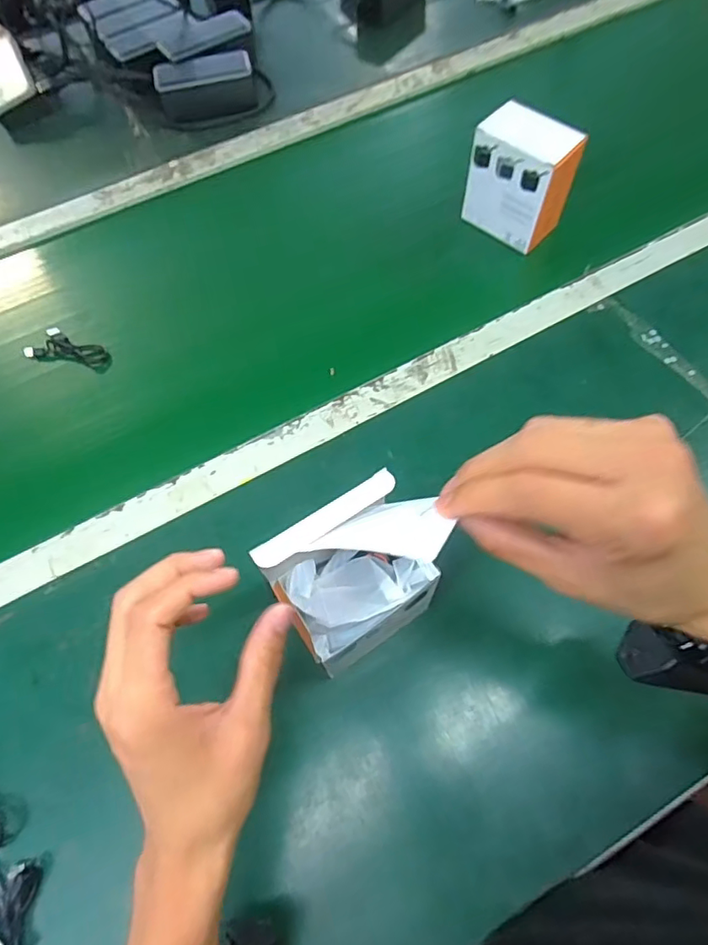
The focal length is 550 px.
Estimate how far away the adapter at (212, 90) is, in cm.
74.7
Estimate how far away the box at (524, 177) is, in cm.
62.5
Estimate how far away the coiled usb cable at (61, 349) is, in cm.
61.2
